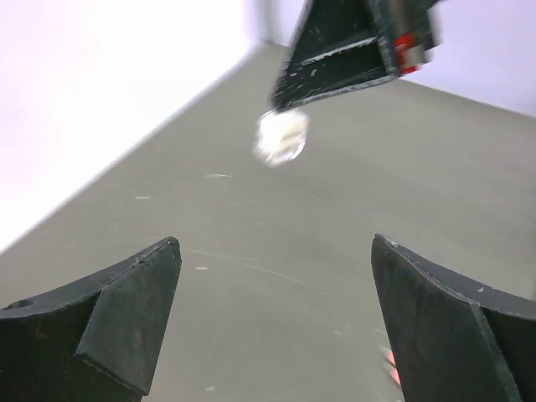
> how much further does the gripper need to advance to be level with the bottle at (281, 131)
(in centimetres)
~10.0 centimetres
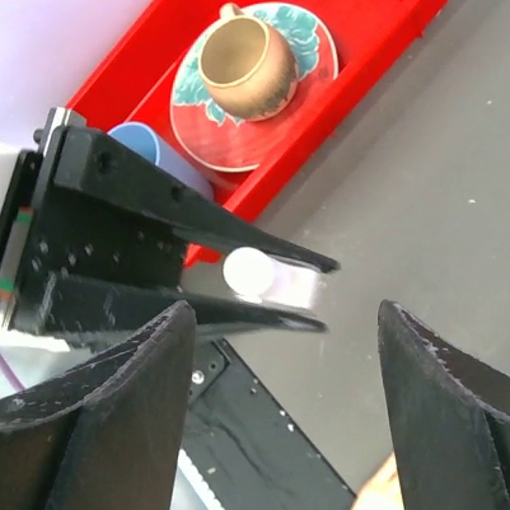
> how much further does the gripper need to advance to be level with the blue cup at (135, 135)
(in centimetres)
~33.6 centimetres
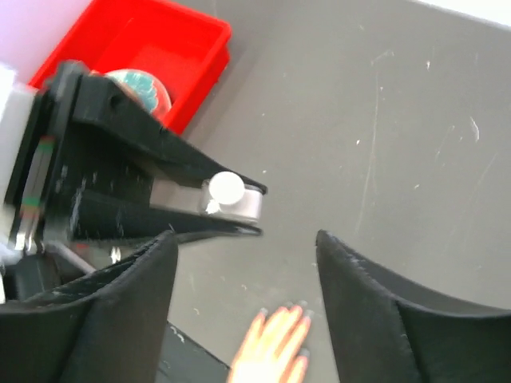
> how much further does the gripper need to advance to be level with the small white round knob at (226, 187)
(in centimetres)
~1.8 centimetres
